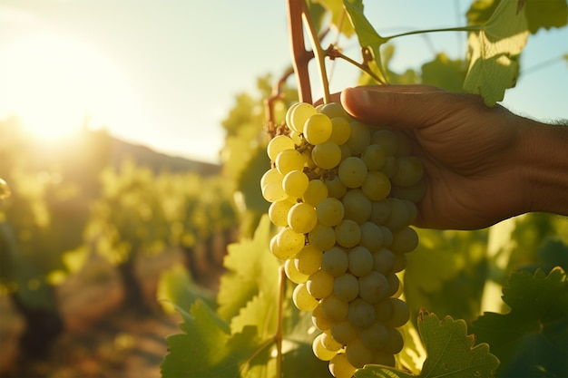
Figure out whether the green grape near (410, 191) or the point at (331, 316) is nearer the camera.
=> The point at (331, 316)
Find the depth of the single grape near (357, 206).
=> About 45.4 centimetres
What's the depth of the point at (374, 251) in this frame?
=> About 45.0 centimetres
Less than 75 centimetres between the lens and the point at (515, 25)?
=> Yes
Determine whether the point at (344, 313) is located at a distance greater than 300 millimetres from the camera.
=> Yes
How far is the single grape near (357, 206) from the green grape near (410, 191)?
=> About 6.3 centimetres
